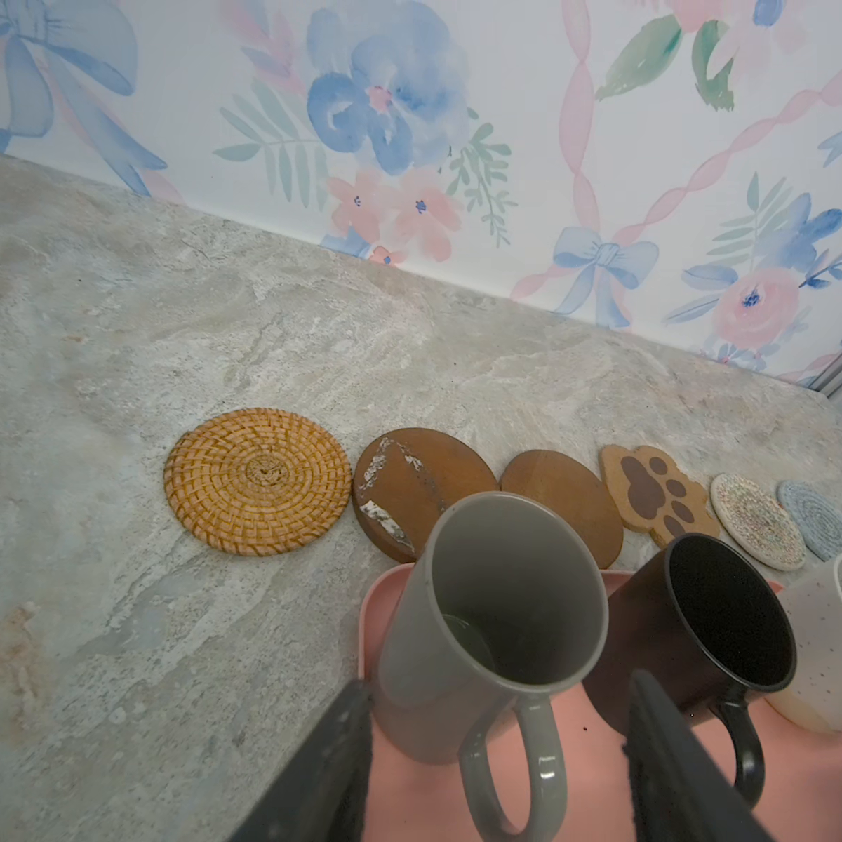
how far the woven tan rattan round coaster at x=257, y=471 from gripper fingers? 0.255m
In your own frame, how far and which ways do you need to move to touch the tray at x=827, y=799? 0.225m right / 0.255m down / 0.113m forward
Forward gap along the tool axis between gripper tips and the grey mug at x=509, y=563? 0.126m
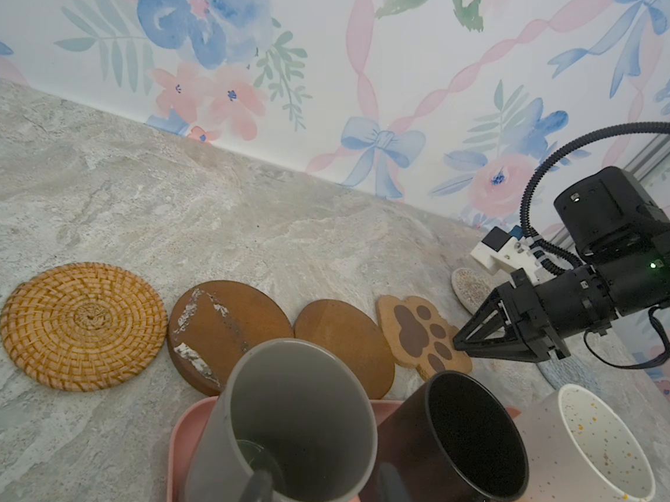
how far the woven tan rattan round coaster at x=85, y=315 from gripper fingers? 0.265m
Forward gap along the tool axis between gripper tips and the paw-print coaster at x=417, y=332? 0.308m
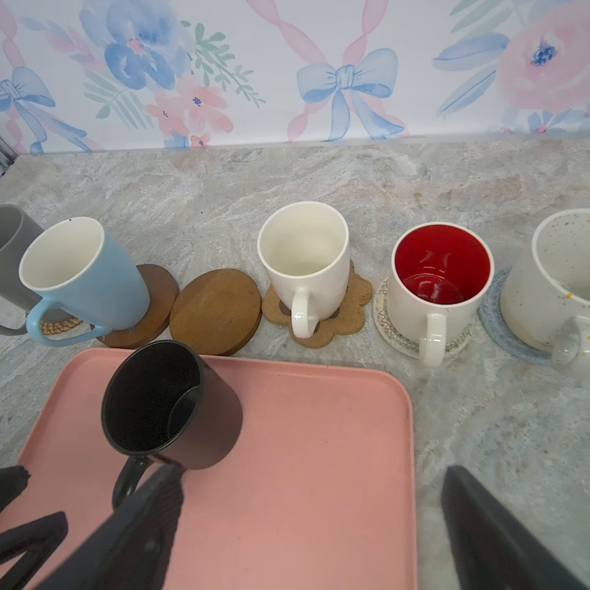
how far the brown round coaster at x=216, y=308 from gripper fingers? 0.313m
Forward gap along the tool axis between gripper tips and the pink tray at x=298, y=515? 0.110m
